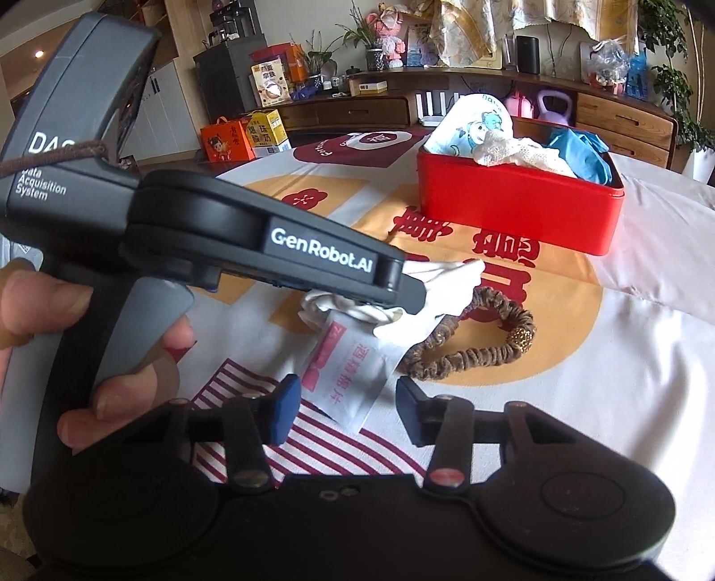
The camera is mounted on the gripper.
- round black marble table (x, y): Not found.
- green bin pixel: No green bin visible.
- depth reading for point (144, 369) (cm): 10.3
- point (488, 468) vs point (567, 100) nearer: point (488, 468)
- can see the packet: True.
